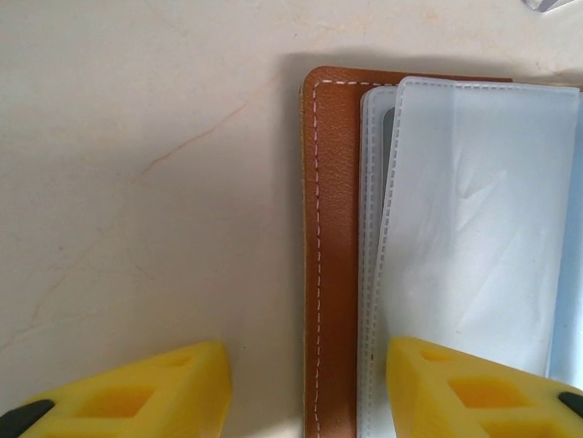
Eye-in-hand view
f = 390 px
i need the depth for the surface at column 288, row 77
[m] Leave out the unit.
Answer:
0.088
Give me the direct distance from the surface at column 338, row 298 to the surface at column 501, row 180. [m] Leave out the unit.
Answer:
0.050
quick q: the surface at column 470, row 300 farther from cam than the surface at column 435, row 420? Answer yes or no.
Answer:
Yes
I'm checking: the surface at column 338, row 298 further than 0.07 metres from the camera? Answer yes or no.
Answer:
Yes
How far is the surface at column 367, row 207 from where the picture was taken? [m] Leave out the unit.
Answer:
0.090
